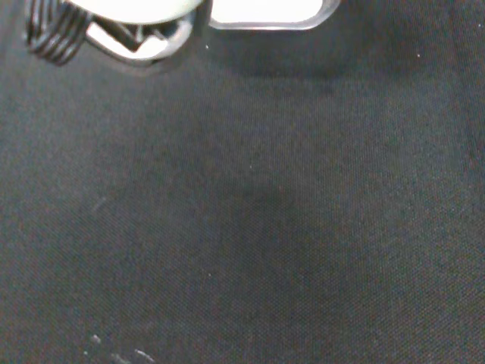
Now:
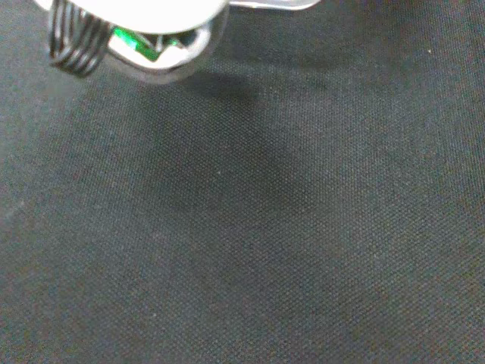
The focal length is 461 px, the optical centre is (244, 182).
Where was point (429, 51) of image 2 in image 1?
[418, 55]
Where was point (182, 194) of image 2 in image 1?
[223, 185]
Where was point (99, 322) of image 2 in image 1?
[169, 282]
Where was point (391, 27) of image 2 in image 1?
[386, 38]
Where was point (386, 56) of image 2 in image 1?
[382, 63]
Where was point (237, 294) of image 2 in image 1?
[270, 258]
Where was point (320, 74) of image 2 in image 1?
[328, 82]
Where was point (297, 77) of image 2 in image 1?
[309, 86]
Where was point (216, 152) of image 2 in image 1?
[247, 150]
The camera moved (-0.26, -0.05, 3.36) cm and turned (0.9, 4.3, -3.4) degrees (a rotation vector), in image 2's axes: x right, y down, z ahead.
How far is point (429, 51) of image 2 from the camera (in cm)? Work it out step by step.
In image 1: (418, 55)
Lens distortion: small
With the camera's turn undone = (418, 55) rotated by (-0.9, -4.3, 3.4) degrees = (386, 75)
Disparity in x = 386 − 429 = -43 px
Pixels from centre = 386 − 244 = 142 px
Depth = (focal length × move right − pixels from centre × move ahead) ÷ disparity = (461 × (-0.26) − 142 × 3.36) ÷ (-43) = (-119.86 − 477.12) ÷ (-43) = -596.98 ÷ (-43) = 13.9 cm
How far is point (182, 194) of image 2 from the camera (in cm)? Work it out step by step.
In image 1: (223, 185)
Lens distortion: small
With the camera's turn undone = (223, 185) rotated by (-0.9, -4.3, 3.4) degrees = (188, 190)
Disparity in x = 188 − 182 = 6 px, too small to triangulate
Depth by eye ≈ 11.7 cm
